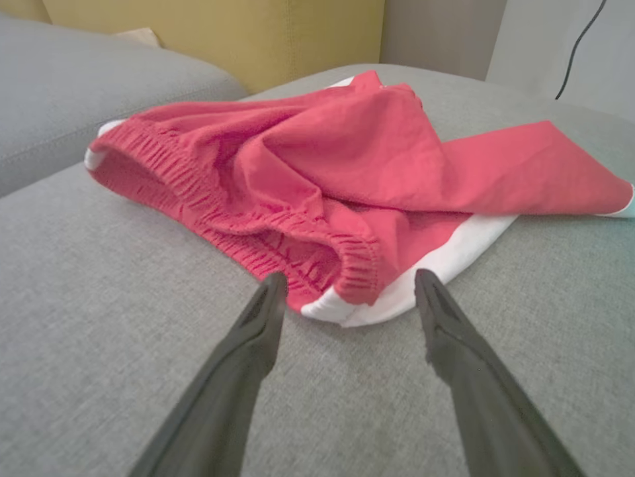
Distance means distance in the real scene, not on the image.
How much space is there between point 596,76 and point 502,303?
889 millimetres

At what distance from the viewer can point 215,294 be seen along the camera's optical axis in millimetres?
155

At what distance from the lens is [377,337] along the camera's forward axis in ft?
0.45

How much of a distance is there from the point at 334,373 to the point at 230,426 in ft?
0.23

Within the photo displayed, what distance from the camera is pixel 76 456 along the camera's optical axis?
0.11 metres

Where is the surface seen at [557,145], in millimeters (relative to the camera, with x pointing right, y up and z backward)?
(153, 60, -191)

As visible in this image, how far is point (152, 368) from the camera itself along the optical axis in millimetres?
129

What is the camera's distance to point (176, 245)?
182 mm

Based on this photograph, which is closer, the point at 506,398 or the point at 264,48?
the point at 506,398

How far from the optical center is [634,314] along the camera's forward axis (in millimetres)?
152

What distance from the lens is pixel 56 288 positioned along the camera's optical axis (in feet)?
0.53

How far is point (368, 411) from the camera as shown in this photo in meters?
0.12

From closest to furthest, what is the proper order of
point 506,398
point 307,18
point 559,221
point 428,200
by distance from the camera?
point 506,398 < point 428,200 < point 559,221 < point 307,18

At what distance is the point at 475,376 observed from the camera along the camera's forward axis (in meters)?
0.06

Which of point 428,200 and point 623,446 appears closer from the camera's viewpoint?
point 623,446

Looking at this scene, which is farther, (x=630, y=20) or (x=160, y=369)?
(x=630, y=20)

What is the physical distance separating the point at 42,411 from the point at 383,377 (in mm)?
125

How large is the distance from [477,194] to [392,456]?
142 millimetres

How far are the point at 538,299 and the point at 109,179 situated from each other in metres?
0.25

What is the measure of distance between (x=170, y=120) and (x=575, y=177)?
239 millimetres

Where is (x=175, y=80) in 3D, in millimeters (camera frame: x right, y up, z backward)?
(-221, 248, -535)

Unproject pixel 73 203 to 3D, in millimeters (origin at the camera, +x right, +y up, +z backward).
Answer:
(-159, 22, -223)

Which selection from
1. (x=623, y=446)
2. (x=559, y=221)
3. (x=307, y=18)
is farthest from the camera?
(x=307, y=18)
